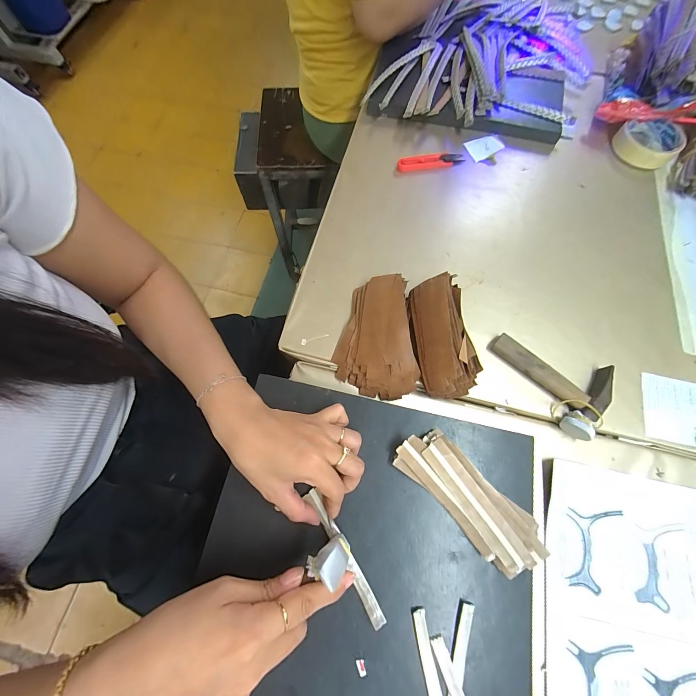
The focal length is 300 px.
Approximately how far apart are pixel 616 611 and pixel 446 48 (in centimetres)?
78.1

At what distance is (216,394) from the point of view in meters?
0.273

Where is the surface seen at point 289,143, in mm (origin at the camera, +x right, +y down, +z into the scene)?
(-153, -539, 795)

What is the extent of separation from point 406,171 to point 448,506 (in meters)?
0.453

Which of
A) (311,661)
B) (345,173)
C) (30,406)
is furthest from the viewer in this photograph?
(345,173)

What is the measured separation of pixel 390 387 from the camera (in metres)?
0.334

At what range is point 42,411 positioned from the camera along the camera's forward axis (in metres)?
0.193

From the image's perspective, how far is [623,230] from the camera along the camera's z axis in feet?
1.383

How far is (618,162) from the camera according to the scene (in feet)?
1.525

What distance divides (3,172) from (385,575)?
0.392 metres

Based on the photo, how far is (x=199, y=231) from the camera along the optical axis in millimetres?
1432

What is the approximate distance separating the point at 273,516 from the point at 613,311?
1.550 ft

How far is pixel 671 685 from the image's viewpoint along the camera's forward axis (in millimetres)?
267

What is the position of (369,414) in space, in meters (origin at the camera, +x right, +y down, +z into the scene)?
(0.023, 0.071, 0.324)

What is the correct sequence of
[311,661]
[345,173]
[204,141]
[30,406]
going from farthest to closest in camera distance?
[204,141]
[345,173]
[311,661]
[30,406]

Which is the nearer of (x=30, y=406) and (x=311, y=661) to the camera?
(x=30, y=406)

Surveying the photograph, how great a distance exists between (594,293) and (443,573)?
382 mm

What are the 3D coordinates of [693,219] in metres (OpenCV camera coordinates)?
(0.494, -0.184, 0.432)

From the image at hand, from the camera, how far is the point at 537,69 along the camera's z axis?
1.601ft

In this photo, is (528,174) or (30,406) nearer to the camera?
(30,406)

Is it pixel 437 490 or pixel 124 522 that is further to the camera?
pixel 124 522

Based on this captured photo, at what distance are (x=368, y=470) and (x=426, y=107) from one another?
0.518m

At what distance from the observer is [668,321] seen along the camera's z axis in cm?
37.8
